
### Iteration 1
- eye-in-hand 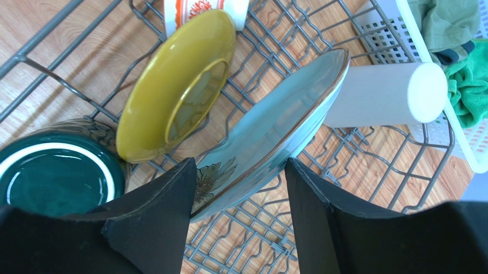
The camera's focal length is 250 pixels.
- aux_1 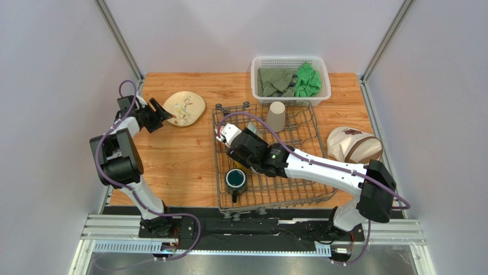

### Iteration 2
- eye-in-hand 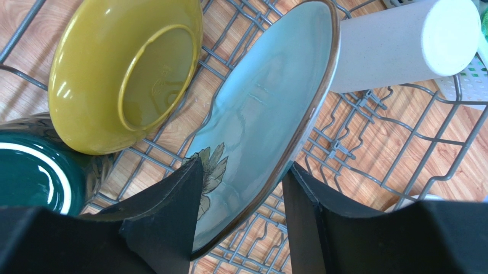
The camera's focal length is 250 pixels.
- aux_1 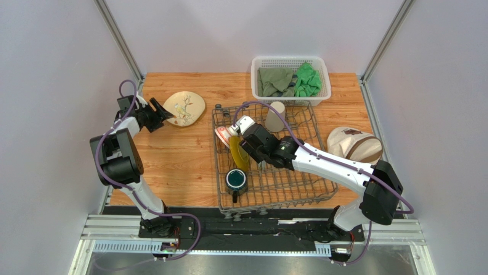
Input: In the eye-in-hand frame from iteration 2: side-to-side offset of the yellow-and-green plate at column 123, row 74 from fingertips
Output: 70 millimeters to the left
